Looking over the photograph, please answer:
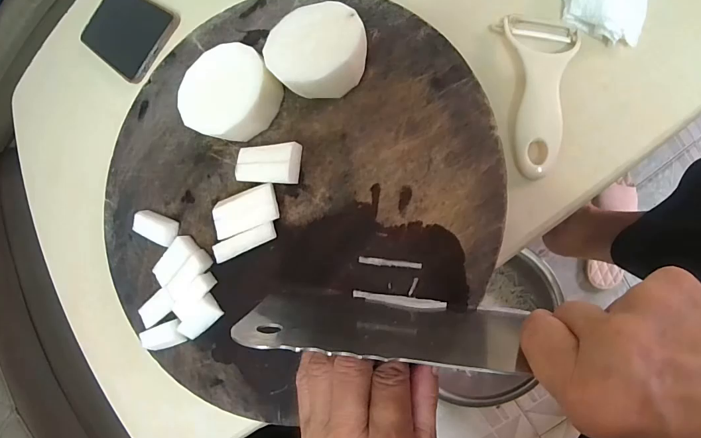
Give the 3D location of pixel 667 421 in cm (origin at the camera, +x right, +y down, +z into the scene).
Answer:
(9.9, 6.3, 8.8)

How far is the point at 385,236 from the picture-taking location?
0.242m

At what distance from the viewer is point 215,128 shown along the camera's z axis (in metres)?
0.235

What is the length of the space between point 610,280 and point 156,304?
713 millimetres

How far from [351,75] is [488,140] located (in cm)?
8.9

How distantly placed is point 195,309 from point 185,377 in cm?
6.1

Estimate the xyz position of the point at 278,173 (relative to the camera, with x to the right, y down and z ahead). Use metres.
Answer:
(-0.044, -0.028, 0.247)

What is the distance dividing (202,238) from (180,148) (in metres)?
0.072

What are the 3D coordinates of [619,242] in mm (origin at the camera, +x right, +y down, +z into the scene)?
(299, 19, 385)

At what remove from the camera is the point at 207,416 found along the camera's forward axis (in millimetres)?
311

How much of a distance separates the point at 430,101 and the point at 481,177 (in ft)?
0.185

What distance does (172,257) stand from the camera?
0.269 meters

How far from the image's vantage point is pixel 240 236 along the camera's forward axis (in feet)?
0.814

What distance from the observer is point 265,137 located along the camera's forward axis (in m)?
0.269

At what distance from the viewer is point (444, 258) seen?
0.231m

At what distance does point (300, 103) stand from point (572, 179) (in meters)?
0.189

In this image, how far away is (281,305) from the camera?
0.258 metres

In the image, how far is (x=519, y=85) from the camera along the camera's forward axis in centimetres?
26.5
